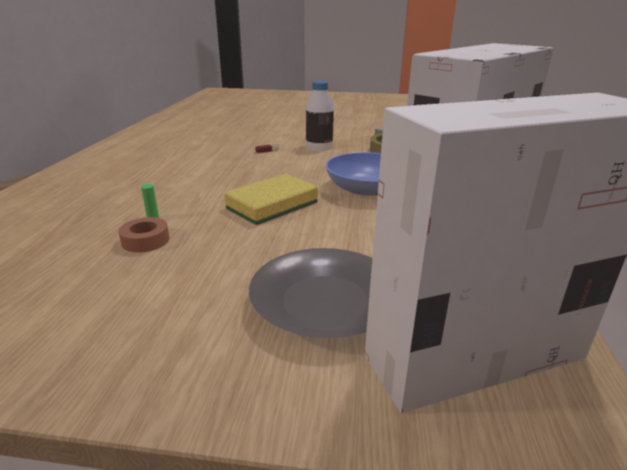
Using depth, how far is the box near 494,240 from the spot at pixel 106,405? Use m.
About 0.295 meters.
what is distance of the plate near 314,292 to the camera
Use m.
About 0.445 meters.
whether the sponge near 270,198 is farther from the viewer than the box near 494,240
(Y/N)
Y.
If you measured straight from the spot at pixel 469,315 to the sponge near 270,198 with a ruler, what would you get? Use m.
About 0.360 meters.
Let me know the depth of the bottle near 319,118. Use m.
About 0.846 meters.
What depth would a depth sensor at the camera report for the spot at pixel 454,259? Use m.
About 0.267 meters.
